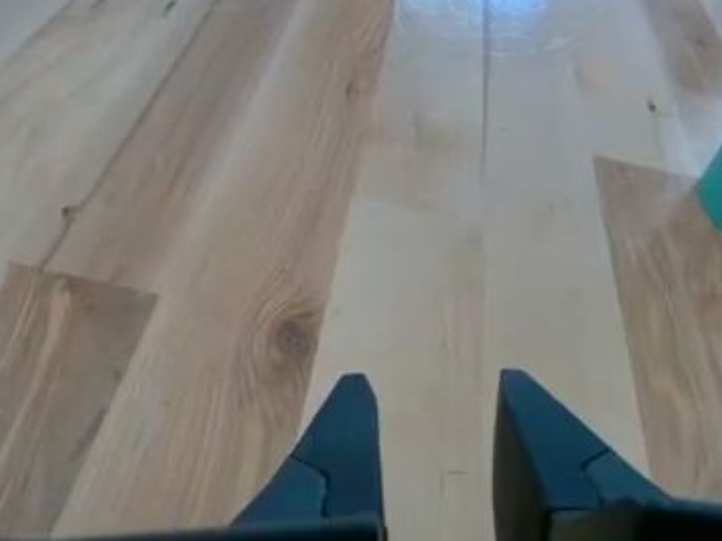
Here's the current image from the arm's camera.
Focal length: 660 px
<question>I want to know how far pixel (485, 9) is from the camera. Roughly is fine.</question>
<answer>Approximately 34 centimeters.</answer>
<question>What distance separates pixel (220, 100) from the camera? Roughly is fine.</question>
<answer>Approximately 24 centimeters.</answer>
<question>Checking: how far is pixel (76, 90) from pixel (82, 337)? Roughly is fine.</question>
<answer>Approximately 11 centimeters.</answer>
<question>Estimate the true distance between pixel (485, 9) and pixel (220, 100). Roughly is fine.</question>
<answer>Approximately 16 centimeters.</answer>
